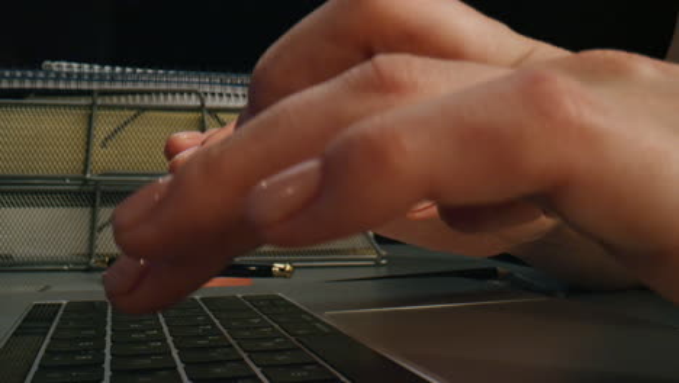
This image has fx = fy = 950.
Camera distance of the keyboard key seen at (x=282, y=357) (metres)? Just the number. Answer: 0.245
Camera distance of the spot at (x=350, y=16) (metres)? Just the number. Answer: 0.242
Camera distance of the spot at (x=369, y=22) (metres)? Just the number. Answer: 0.244
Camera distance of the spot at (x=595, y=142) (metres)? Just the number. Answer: 0.171
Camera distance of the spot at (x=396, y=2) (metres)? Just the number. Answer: 0.241
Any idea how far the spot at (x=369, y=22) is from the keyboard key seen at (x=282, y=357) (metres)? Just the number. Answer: 0.089
